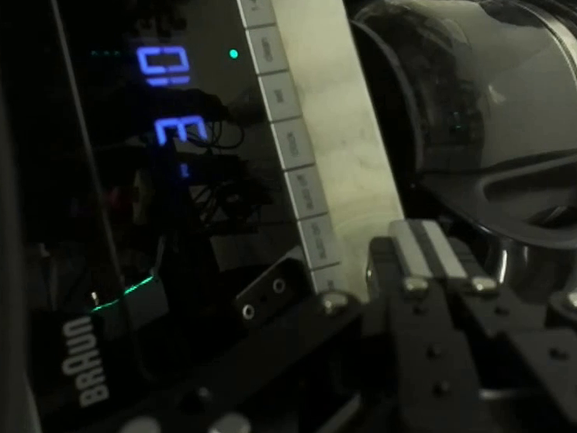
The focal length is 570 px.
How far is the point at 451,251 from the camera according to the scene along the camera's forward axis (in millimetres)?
149

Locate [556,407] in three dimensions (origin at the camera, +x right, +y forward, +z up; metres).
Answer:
(0.042, 0.089, -0.030)

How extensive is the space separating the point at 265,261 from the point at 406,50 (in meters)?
0.133

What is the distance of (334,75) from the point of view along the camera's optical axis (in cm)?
19.8

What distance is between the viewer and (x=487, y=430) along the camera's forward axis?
78 mm

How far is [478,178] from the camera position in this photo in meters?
0.243

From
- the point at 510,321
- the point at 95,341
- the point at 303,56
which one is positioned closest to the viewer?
the point at 510,321

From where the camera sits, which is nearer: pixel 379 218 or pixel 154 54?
pixel 154 54

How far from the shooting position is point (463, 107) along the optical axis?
0.255 m

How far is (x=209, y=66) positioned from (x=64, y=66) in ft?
0.138

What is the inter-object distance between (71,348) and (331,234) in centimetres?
8.2

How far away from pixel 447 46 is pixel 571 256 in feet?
0.377

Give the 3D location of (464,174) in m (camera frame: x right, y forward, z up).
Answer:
(0.078, 0.247, 0.019)

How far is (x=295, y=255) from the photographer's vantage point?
178 millimetres

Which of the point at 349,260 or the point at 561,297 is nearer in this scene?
the point at 561,297

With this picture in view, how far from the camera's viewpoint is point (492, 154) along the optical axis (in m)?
0.262

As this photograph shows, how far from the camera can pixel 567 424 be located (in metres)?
0.085

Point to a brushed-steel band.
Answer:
(326, 74)
